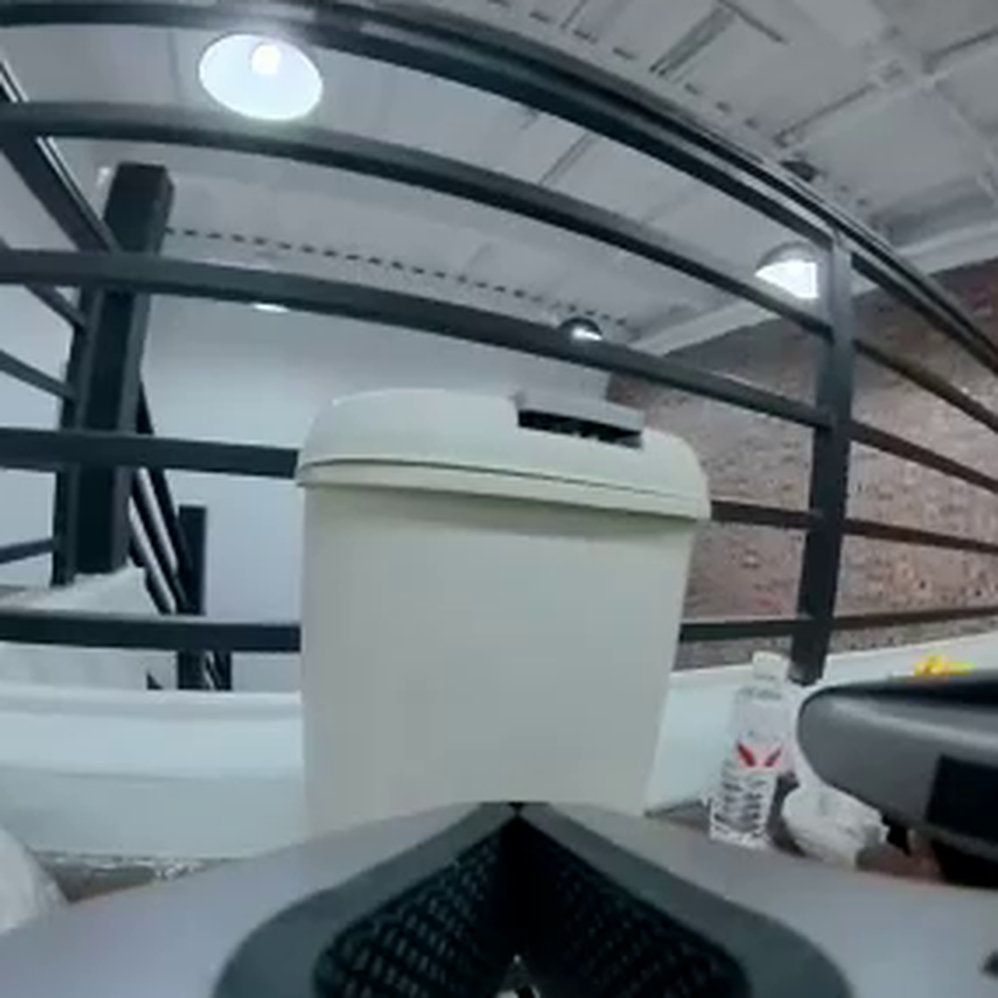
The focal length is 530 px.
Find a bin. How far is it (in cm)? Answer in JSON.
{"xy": [495, 551], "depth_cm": 21.3}
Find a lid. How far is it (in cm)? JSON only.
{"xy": [537, 446], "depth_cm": 20.9}
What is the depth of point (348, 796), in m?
0.228
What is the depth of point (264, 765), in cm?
45.2
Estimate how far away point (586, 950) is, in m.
0.082
